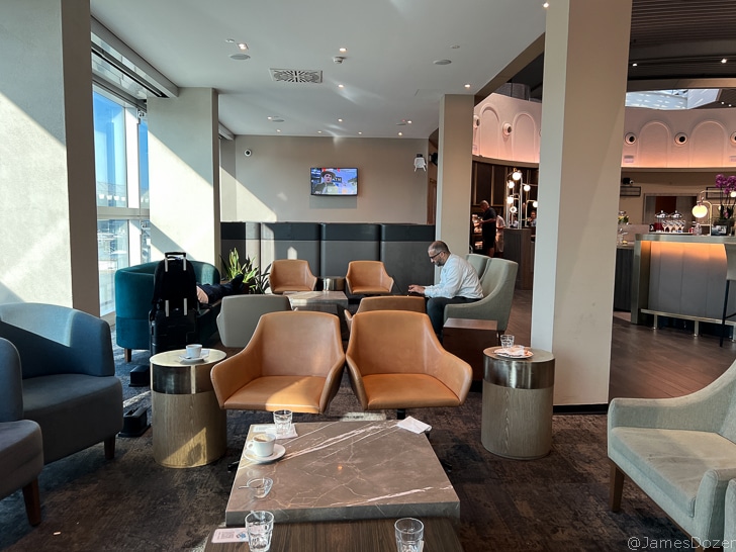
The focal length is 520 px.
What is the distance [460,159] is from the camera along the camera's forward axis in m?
8.18

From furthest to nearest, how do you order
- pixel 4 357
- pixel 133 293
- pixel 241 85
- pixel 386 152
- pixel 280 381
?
pixel 386 152
pixel 241 85
pixel 133 293
pixel 280 381
pixel 4 357

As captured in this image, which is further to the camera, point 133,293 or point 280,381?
point 133,293

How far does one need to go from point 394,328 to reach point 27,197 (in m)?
2.78

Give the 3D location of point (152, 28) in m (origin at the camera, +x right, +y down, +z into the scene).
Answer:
(-2.23, -2.55, 5.38)

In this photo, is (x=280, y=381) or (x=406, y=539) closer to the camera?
(x=406, y=539)

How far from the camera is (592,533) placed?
2.40 metres

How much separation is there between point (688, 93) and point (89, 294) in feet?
67.0

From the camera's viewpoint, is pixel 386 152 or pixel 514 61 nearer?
pixel 514 61

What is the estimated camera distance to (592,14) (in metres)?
3.66

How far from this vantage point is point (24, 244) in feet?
12.2

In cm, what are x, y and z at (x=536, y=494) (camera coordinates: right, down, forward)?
(89, 115, 275)

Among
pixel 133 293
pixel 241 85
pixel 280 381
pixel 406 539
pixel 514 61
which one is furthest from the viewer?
pixel 241 85

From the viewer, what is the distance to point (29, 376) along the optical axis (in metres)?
3.20

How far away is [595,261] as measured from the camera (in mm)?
3812

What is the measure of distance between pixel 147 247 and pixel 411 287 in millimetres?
4810

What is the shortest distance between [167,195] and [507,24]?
5.22 m

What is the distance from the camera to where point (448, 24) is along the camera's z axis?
525 cm

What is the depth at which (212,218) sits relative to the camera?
7.75 metres

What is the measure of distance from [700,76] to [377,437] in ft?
47.5

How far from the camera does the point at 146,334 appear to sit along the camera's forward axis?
202 inches

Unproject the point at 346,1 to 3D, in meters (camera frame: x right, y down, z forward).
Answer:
(-0.20, -2.48, 4.70)

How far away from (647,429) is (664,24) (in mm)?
9740
